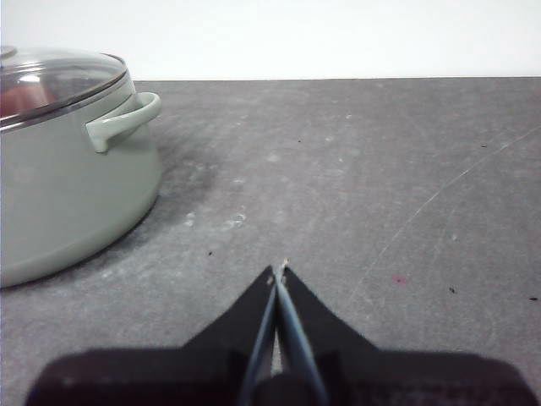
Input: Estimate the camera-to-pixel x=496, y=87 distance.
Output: 619 millimetres
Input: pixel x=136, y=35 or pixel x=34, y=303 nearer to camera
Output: Pixel x=34, y=303
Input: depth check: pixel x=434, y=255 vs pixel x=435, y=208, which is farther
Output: Pixel x=435, y=208
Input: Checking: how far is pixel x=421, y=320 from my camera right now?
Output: 259 millimetres
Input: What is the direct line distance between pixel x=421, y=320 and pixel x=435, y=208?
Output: 137 millimetres
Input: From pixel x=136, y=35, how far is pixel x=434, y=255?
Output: 746 millimetres
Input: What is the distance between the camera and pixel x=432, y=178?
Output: 407 millimetres
